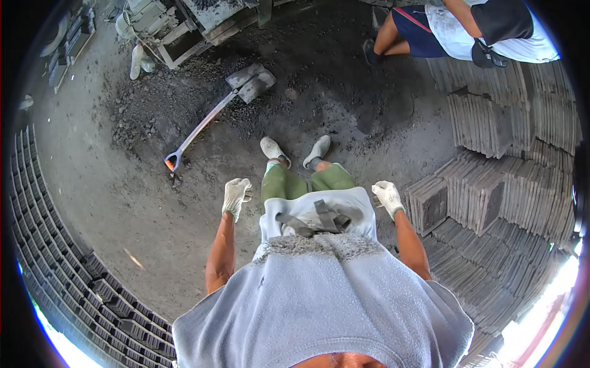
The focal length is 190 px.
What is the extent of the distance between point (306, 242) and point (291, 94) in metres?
1.050

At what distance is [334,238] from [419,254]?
9.70 inches

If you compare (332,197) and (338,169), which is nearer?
(332,197)

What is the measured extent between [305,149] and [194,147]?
0.747m

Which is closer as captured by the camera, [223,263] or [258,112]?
[223,263]

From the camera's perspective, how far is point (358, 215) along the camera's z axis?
15.61 inches

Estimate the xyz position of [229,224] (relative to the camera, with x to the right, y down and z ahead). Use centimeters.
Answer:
(-18.7, 10.0, 47.9)

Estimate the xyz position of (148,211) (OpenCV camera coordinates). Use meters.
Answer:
(-1.197, 0.193, 1.144)

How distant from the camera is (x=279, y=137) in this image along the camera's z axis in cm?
117.9

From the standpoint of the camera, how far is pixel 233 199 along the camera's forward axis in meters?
0.526

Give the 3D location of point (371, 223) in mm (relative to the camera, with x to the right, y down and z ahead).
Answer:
(166, 85, 406)

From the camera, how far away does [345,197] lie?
451mm

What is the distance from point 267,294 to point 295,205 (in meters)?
0.326

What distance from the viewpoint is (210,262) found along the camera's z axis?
0.377 meters

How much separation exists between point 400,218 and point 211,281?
52.3 cm

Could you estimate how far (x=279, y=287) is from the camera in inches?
8.11

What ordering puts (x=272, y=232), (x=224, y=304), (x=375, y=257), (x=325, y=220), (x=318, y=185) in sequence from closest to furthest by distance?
(x=224, y=304)
(x=375, y=257)
(x=325, y=220)
(x=272, y=232)
(x=318, y=185)

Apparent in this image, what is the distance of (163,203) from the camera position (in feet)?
3.829

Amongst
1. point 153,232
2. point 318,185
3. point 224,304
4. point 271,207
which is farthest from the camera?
point 153,232

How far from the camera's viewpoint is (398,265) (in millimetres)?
238

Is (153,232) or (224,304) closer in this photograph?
(224,304)

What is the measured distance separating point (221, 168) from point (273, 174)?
0.696 meters

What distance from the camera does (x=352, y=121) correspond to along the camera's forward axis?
1.215 metres
